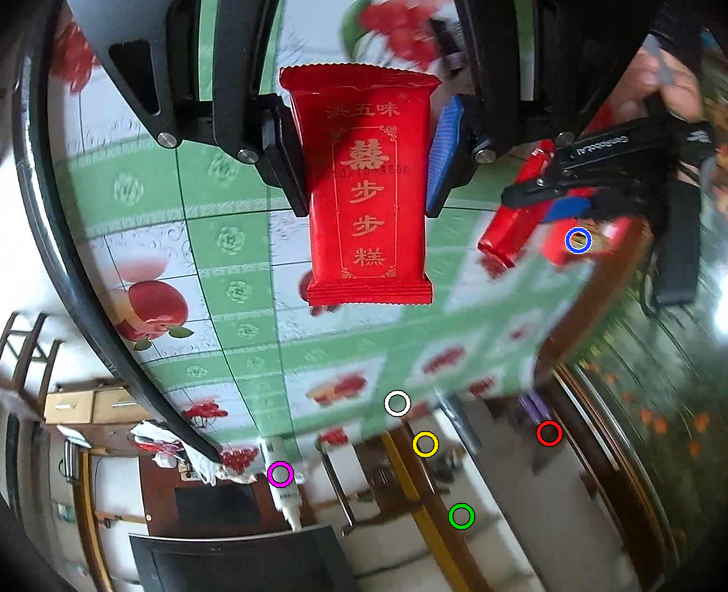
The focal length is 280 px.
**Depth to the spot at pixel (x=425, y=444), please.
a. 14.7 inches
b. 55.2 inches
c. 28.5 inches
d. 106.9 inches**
b. 55.2 inches

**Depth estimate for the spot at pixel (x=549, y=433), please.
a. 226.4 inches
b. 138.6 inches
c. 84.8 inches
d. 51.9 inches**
d. 51.9 inches

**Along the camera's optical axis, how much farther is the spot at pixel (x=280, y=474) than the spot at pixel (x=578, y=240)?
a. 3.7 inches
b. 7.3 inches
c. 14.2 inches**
a. 3.7 inches

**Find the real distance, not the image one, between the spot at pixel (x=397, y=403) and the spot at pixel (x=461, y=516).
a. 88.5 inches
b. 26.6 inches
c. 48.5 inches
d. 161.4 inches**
c. 48.5 inches

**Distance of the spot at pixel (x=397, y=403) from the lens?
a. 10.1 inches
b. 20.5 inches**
b. 20.5 inches

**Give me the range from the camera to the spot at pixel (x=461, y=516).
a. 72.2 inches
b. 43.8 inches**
b. 43.8 inches

